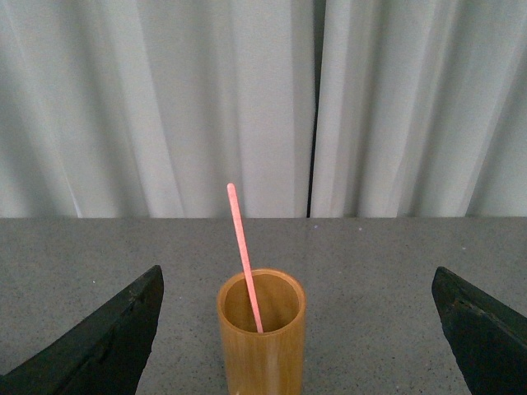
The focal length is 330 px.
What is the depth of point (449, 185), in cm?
62.6
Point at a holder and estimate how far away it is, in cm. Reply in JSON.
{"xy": [261, 346], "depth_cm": 26.3}
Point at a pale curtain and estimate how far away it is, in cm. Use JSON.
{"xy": [165, 99], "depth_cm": 52.0}
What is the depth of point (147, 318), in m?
0.09
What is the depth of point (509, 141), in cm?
58.7
